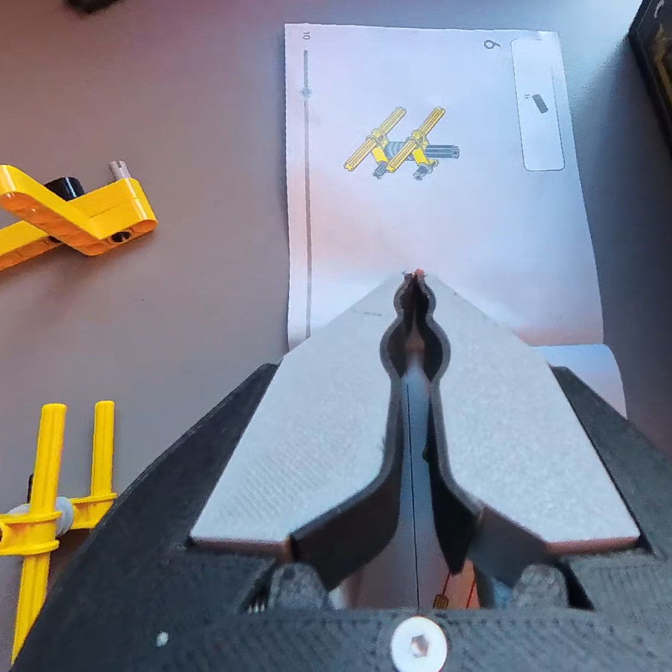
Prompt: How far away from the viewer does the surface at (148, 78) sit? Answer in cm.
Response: 17.7 cm

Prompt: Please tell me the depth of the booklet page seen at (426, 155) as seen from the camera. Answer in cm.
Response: 16.1 cm

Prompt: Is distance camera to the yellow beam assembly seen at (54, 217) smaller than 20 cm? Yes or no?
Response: Yes

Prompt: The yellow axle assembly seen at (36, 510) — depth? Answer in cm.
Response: 12.0 cm

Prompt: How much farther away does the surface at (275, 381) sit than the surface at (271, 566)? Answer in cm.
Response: 3.0 cm

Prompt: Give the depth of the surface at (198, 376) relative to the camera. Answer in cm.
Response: 15.4 cm

